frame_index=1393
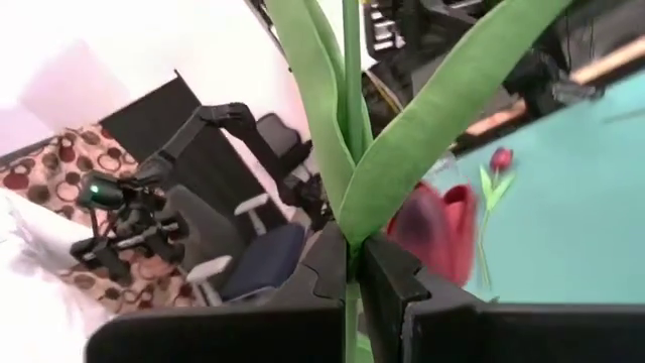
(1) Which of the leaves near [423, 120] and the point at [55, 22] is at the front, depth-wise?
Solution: The leaves near [423, 120] are nearer the lens.
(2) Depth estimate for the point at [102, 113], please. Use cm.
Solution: 286 cm or so.
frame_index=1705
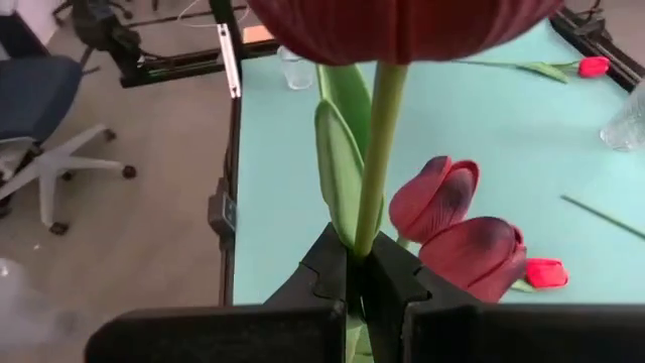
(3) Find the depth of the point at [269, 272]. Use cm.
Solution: It's roughly 45 cm from the lens.
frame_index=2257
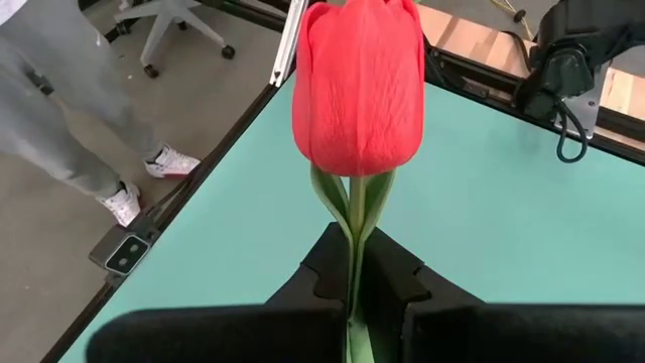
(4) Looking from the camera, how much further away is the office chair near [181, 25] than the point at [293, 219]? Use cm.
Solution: That's about 144 cm.
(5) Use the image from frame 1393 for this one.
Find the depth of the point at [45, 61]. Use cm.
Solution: 273 cm from the camera.
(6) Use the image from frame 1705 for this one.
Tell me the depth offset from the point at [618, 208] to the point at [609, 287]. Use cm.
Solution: Depth difference is -6 cm.
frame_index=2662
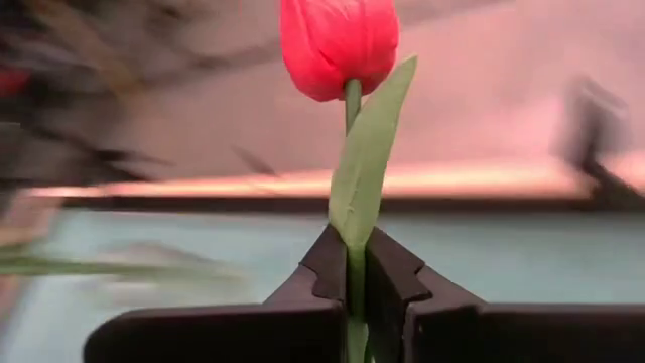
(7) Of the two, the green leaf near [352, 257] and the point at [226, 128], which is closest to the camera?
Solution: The green leaf near [352, 257] is closer.
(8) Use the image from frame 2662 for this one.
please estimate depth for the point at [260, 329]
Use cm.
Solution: The camera is 3 cm from the point at [260, 329].
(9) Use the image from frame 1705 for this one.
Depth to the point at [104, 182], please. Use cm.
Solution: About 176 cm.
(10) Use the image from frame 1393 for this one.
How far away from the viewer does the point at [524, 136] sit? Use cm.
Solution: That's 69 cm.
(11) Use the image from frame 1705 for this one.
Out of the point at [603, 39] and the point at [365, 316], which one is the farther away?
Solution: The point at [603, 39] is farther.
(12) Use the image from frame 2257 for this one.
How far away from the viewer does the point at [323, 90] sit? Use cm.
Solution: The depth is 8 cm.
